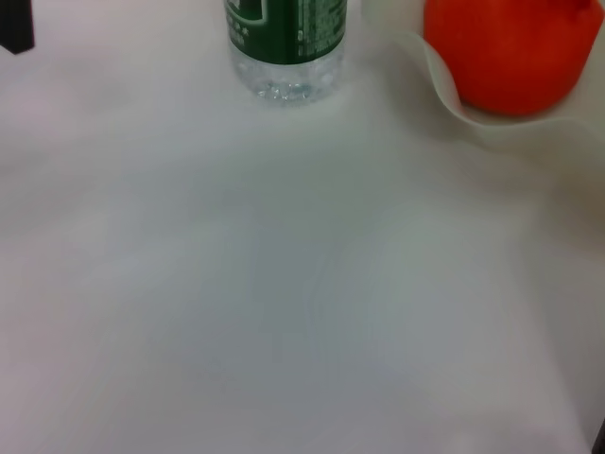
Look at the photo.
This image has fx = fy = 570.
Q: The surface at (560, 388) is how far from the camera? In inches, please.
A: 8.6
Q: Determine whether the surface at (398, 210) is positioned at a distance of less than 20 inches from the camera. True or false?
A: True.
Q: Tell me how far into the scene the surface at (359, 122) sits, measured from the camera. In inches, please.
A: 11.7
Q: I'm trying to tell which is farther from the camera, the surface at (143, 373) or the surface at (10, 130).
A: surface at (10, 130)
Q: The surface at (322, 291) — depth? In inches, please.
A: 9.5
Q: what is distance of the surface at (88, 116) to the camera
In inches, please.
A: 11.7
